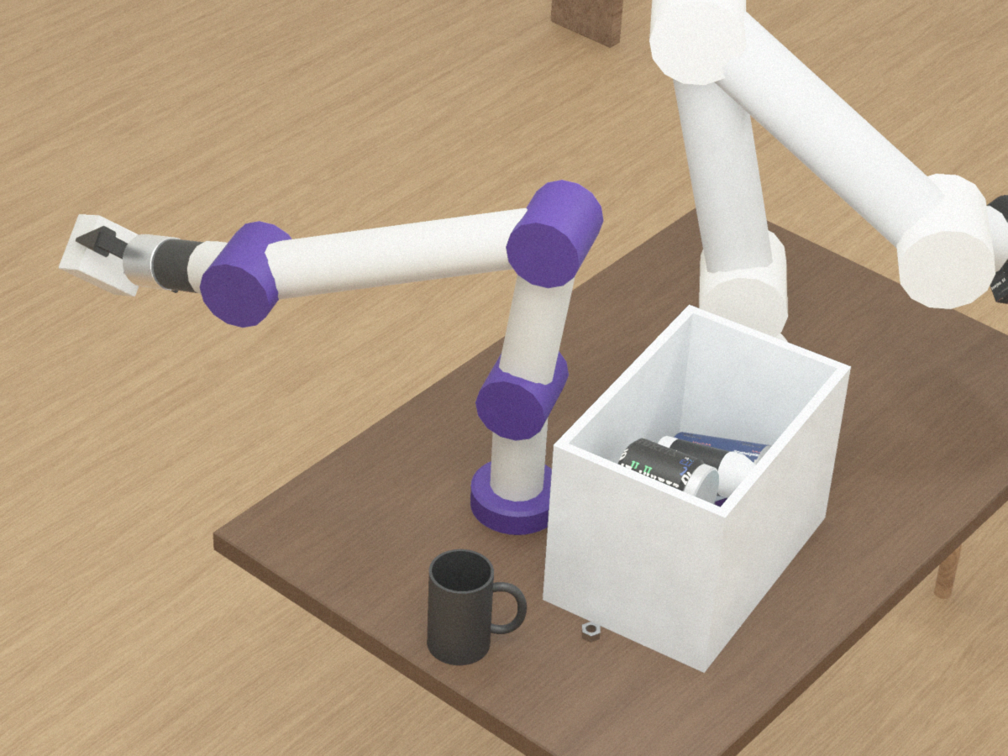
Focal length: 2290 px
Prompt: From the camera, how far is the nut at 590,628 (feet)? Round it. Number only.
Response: 8

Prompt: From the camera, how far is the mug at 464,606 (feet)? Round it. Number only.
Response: 8

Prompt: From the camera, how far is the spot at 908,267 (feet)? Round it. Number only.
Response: 8

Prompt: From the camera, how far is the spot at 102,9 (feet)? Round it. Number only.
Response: 16

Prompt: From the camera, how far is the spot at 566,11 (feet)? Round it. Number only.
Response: 16

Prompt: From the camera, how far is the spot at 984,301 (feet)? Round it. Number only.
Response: 14

